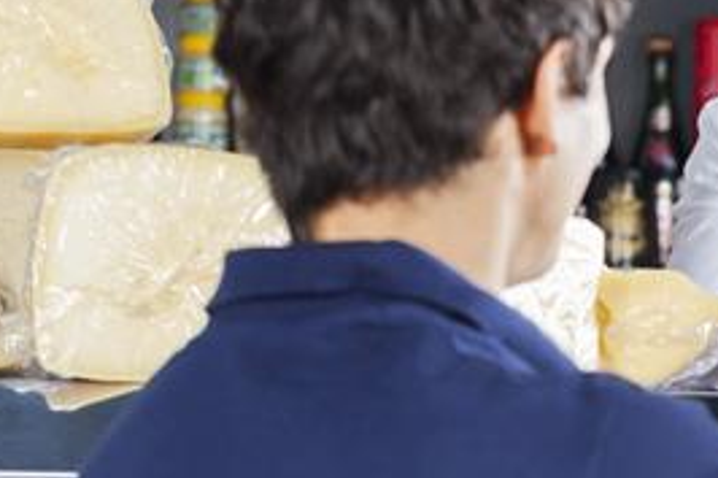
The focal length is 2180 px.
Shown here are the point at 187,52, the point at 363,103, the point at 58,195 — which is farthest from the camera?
the point at 187,52

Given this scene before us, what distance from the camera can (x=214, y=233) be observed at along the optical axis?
140 centimetres

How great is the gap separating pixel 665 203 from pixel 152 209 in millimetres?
2526

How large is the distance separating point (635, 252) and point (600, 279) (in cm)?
238

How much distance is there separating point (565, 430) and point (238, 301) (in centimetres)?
16

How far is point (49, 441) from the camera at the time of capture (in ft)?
4.25

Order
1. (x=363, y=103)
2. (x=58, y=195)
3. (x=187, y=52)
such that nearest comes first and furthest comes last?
(x=363, y=103)
(x=58, y=195)
(x=187, y=52)

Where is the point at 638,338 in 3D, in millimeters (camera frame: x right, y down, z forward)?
(183, 66, 1426)

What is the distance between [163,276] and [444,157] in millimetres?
507

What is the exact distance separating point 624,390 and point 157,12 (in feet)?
10.6

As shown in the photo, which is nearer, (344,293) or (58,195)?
(344,293)

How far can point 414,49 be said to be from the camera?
2.92 feet

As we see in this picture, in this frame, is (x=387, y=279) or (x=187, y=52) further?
(x=187, y=52)

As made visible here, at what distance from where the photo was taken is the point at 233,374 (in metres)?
0.92

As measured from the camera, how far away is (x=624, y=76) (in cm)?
399

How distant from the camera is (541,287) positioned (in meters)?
1.36

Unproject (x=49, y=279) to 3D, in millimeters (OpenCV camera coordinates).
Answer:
(-192, 25, 1381)

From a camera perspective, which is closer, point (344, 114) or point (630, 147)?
point (344, 114)

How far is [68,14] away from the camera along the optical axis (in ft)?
5.08

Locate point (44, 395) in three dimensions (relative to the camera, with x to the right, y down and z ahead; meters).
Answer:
(-0.19, 0.09, 1.31)

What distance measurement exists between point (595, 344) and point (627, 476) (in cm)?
55

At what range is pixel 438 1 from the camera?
34.8 inches

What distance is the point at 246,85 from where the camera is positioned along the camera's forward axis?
0.95 metres
